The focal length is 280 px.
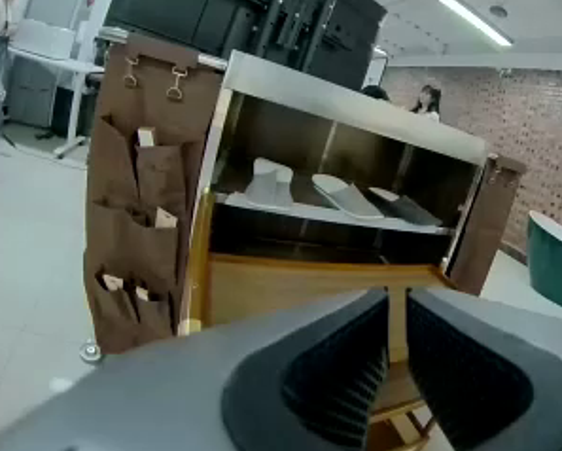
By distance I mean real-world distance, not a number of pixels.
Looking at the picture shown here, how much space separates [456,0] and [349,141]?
2472mm

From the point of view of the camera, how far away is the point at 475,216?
80.4cm

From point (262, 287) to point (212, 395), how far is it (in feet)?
1.883

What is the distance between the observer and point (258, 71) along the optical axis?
553 mm

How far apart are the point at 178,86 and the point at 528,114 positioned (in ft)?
12.991

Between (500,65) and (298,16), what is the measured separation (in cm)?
386.5

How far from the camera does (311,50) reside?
40.93 inches

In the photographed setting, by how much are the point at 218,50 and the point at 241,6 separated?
0.616 ft

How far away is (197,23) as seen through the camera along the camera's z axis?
92.1 cm

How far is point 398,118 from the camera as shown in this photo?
2.011ft

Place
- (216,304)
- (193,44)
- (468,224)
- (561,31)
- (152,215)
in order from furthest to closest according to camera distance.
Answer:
(561,31) → (193,44) → (468,224) → (152,215) → (216,304)

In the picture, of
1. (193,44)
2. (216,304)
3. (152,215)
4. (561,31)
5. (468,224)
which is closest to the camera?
(216,304)

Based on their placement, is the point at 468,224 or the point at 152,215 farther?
the point at 468,224

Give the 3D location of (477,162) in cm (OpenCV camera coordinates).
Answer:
(57.0, -17.1, 69.0)

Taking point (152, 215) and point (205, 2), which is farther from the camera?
point (205, 2)

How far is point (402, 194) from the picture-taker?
3.800ft

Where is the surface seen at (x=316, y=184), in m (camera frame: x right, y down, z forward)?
(0.106, -0.123, 0.884)

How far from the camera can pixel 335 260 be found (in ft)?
3.891

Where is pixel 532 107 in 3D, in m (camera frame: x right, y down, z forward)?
(3.109, -1.417, 2.426)

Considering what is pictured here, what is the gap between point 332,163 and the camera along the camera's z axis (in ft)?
3.630

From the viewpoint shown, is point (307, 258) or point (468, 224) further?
point (307, 258)

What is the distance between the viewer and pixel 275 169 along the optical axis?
836 mm

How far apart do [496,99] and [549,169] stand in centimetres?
139.4
